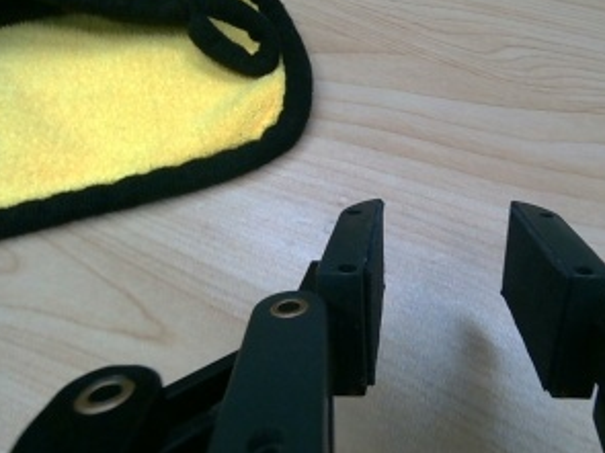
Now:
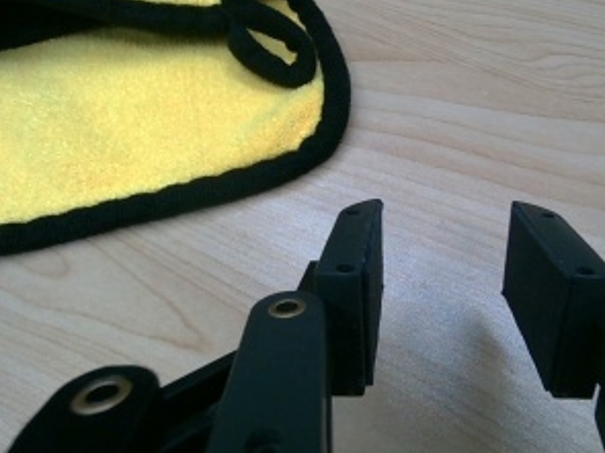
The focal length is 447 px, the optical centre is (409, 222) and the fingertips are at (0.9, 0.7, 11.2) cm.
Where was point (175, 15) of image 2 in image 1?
[131, 1]
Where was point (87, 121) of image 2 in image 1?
[36, 112]
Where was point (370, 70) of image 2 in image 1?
[331, 62]
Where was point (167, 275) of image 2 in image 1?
[125, 268]
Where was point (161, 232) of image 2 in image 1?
[117, 224]
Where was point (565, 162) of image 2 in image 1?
[522, 150]
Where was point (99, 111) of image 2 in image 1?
[49, 102]
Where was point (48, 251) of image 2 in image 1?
out of view
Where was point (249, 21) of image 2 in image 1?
[210, 9]
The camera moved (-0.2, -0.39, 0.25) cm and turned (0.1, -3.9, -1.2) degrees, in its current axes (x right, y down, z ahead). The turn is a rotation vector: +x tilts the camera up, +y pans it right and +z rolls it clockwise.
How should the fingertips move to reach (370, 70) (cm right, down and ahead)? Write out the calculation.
In image 1: (331, 62)
Lens distortion: small
With the camera's turn undone = (331, 62) rotated by (-0.1, 3.9, 1.2) degrees = (365, 63)
Disparity in y = 63 - 70 = -7 px, too small to triangulate
Estimated depth ~ 17.6 cm
Right of the camera = (x - centre x) * depth / focal length = (370 - 409) * 17.6 / 447 = -1.5 cm
Down from the camera = (y - centre y) * depth / focal length = (70 - 222) * 17.6 / 447 = -6.0 cm
From the fingertips = (right, down, depth) - fingertips = (-1.5, -6.0, 17.6) - (0.9, 0.7, 11.2) = (-2.4, -6.7, 6.4) cm
Between the fingers? no
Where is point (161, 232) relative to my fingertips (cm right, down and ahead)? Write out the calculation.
In image 1: (117, 224)
Lens distortion: small
With the camera's turn undone = (117, 224) rotated by (-0.1, 3.9, 1.2) degrees = (159, 219)
Disparity in y = 219 - 232 = -13 px
Pixels from centre = 219 - 222 = -3 px
Depth = (focal length * move down - pixels from centre * move ahead) / disparity = (447 * (-0.39) - (-3) * 0.25) / (-13) = (-174.33 - (-0.75)) / (-13) = -173.58 / (-13) = 13.4 cm
Right of the camera = (x - centre x) * depth / focal length = (161 - 409) * 13.4 / 447 = -7.4 cm
Down from the camera = (y - centre y) * depth / focal length = (232 - 222) * 13.4 / 447 = 0.3 cm
From the fingertips = (right, down, depth) - fingertips = (-7.4, 0.3, 13.4) - (0.9, 0.7, 11.2) = (-8.3, -0.4, 2.2) cm
Between the fingers? no
